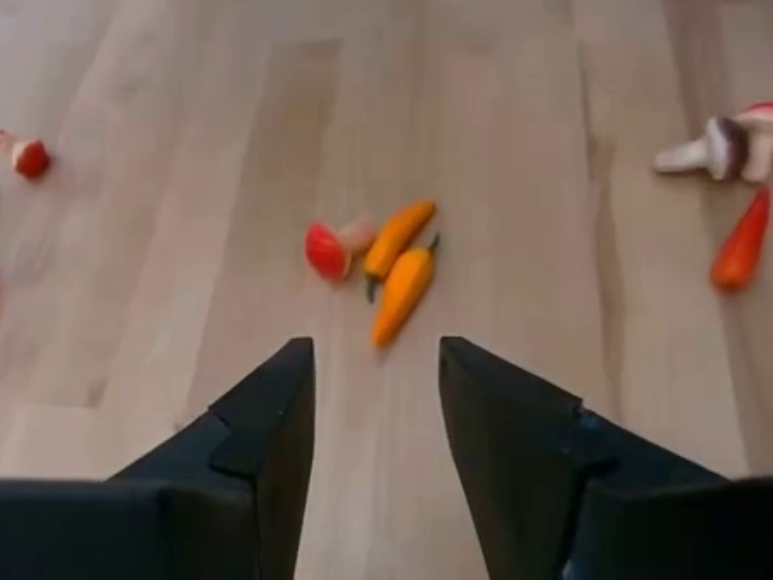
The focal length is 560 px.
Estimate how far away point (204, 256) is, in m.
0.31
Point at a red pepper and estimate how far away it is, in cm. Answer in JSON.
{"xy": [741, 252], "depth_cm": 23.5}
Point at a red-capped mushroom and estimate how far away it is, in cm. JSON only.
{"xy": [28, 154], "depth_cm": 35.2}
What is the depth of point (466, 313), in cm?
26.0
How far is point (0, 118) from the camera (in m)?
0.40
